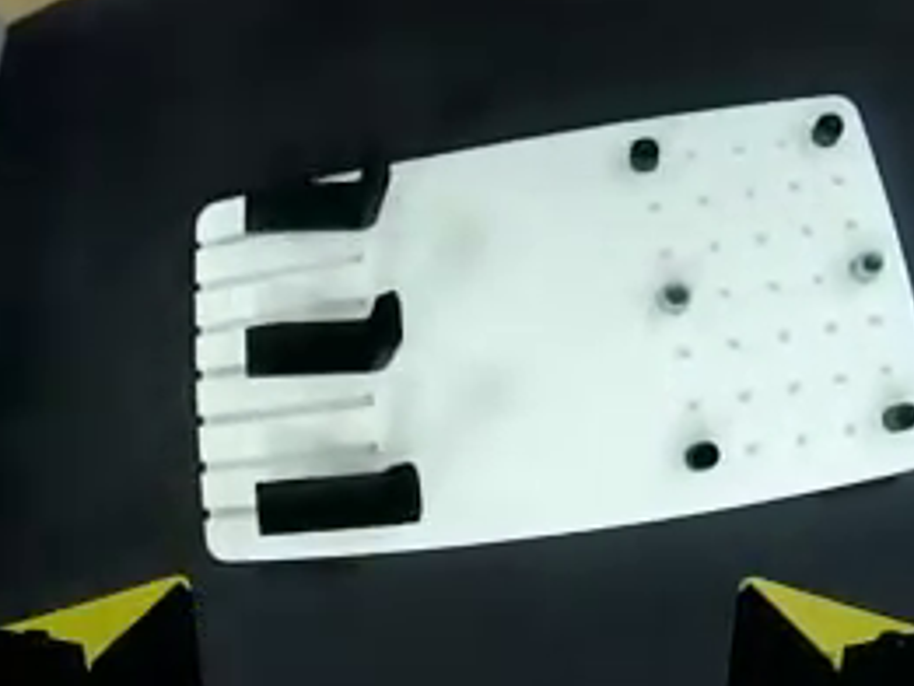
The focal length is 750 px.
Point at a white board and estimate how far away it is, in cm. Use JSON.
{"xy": [548, 393], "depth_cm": 27.7}
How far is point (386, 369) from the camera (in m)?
0.29
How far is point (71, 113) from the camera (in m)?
0.36
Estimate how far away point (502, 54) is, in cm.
32.1
